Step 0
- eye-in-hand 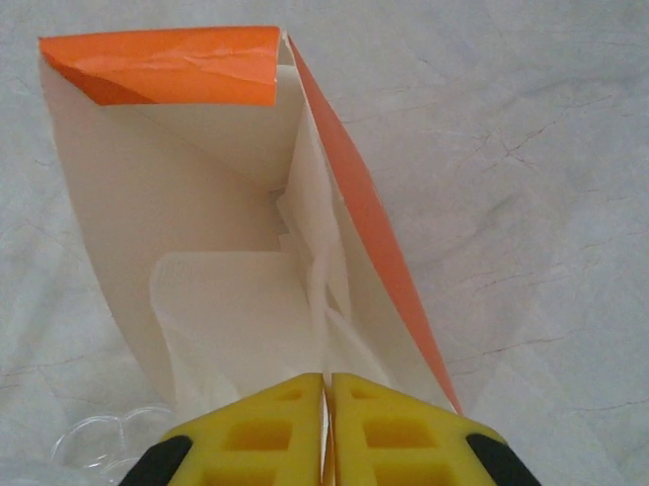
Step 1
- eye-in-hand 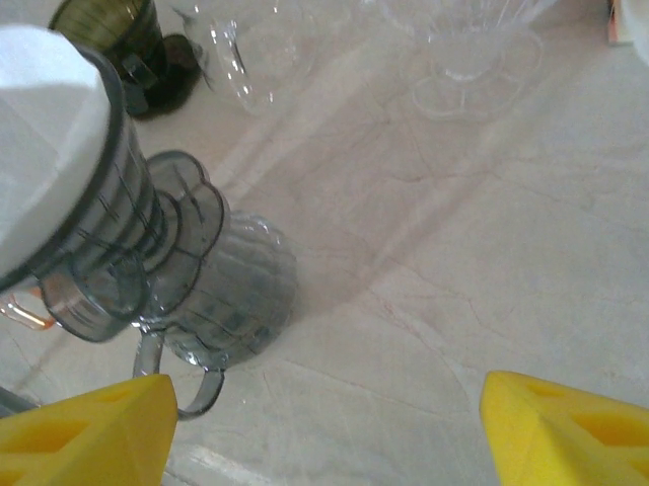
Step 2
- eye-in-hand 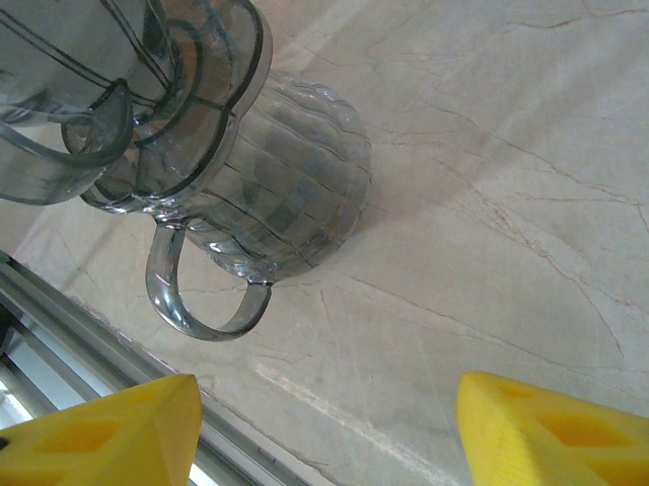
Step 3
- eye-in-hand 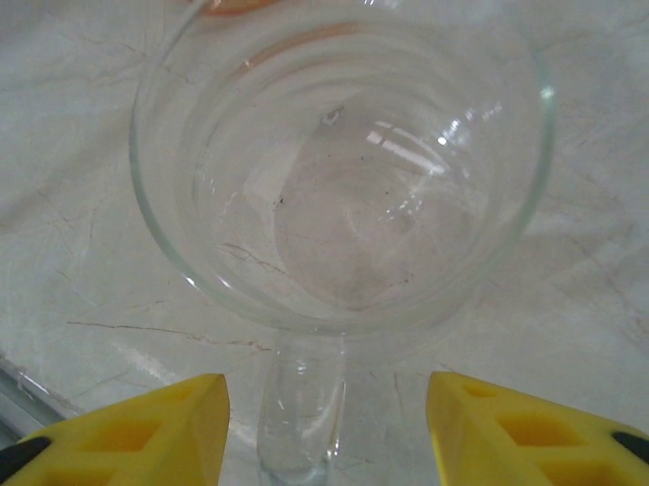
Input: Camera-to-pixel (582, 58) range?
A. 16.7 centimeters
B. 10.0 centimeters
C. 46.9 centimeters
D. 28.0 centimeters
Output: A
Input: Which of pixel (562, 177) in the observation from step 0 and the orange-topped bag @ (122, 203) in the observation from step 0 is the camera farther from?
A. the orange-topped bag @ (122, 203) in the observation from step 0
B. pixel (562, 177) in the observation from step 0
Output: B
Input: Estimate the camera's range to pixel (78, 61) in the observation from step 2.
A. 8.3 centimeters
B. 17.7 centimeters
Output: A
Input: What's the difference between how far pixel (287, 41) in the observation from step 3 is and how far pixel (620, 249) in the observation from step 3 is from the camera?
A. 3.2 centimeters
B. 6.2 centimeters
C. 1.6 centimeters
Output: A
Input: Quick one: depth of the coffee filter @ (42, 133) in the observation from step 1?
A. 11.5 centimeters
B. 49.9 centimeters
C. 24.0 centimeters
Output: A
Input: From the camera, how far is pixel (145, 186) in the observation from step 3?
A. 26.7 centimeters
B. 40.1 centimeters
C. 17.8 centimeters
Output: C
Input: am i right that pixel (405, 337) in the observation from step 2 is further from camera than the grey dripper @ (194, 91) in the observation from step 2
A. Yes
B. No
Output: A
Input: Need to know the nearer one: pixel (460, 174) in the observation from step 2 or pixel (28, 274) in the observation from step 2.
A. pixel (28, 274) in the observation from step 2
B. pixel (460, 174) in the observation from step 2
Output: B
